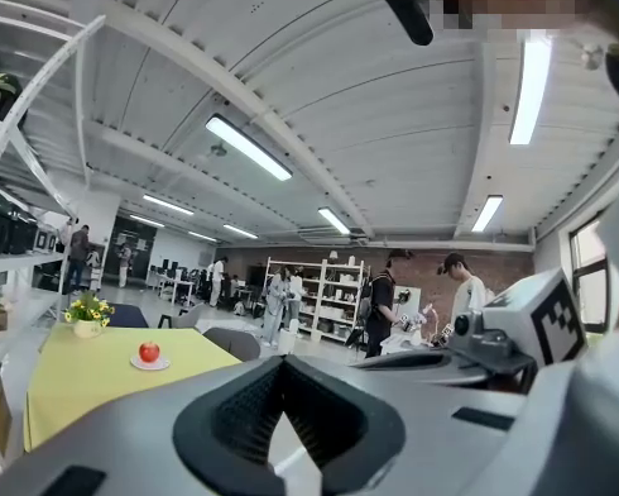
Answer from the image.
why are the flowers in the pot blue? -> they're not, they're yellow
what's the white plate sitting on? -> the table with the yellow cloth
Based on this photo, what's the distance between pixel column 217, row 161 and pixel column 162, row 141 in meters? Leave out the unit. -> 0.9
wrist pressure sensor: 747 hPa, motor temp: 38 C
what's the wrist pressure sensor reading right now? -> the wrist pressure sensor reads 747 hPa.
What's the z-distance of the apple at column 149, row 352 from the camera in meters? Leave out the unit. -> 0.5
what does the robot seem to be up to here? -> maybe reaching for the apple
